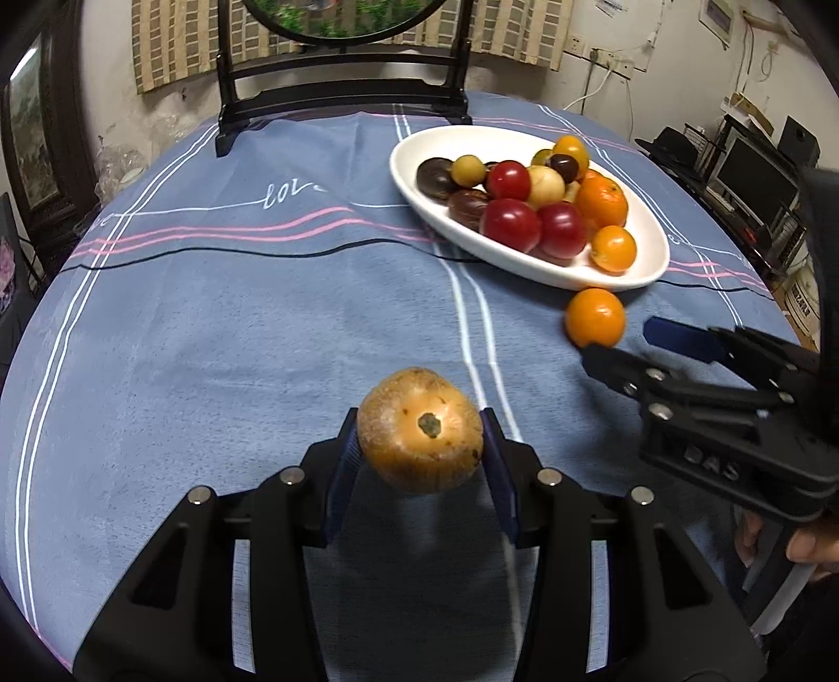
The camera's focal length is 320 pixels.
Looking at this photo, is the orange fruit seen at <595, 318> or the brownish-yellow fruit seen at <420, 432> farther from where the picture was taken? Reply in plain English. Answer: The orange fruit is the more distant one.
Say which is nearer to the lens: the white plate seen at <450, 140> or the black stand seen at <447, 100>. Reply in plain English. Answer: The white plate sits closer.
Ignore everything else; how wide is the brownish-yellow fruit seen at <420, 432>? Reply in plain English. Answer: roughly 4.5 cm
How far does the black stand seen at <447, 100> sit from the orange fruit seen at <595, 318>? Reply in plain English. Answer: Close to 42.4 cm.
